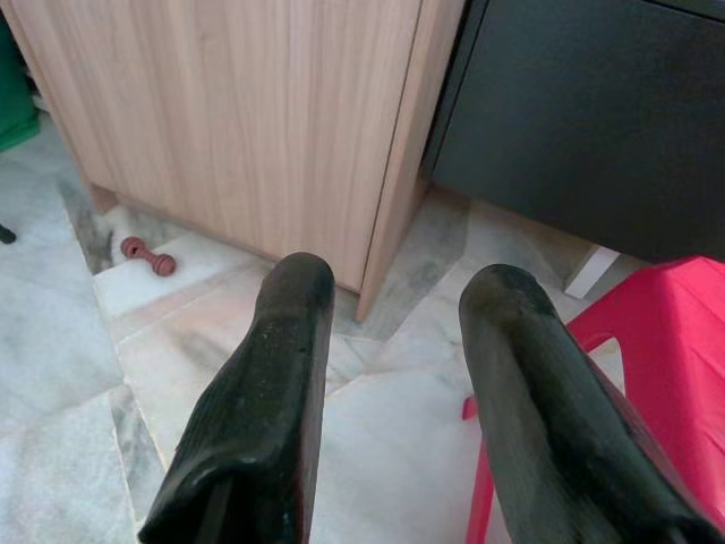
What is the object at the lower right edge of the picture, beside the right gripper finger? It is a plastic stool.
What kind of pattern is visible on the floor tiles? The floor tiles have a marbled pattern with grey veining.
The red plastic stool at column 667, row 351 is how far from the camera (cm)? 32.3 centimeters
For the log: distance between the light wooden cabinet at column 250, row 101 and the red plastic stool at column 667, row 351 (cm)? 49.8 centimeters
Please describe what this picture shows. The picture shows two dark gripper fingers above a pale tiled floor, with a light wooden cabinet, a dark piece of furniture, a pinkish-red plastic stool and a small reddish-brown dumbbell-shaped object nearby.
